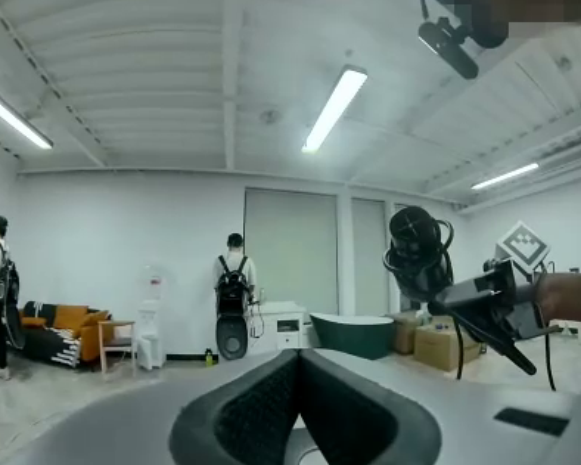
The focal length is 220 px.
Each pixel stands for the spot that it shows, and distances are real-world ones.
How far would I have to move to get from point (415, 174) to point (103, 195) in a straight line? 5.25 meters.
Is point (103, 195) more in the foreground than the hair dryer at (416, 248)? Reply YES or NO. NO.
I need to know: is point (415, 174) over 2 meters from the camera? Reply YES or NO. YES.
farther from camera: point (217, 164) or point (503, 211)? Point (503, 211).
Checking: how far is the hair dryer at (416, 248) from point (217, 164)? 3.35 meters.
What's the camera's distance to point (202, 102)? 2.05 meters.
